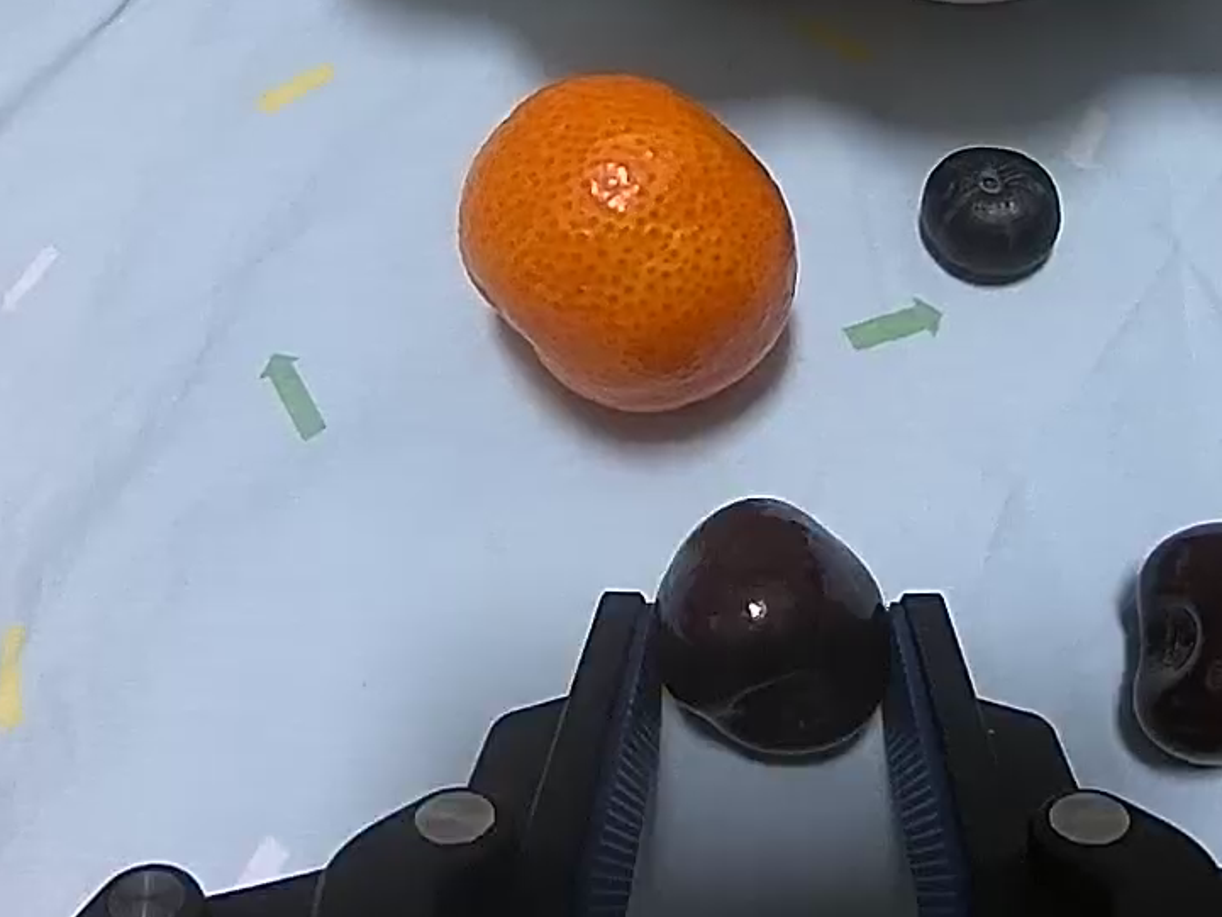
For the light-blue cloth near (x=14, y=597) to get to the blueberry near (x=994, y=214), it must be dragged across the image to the right.
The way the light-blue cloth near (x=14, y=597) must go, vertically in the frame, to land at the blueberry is up.
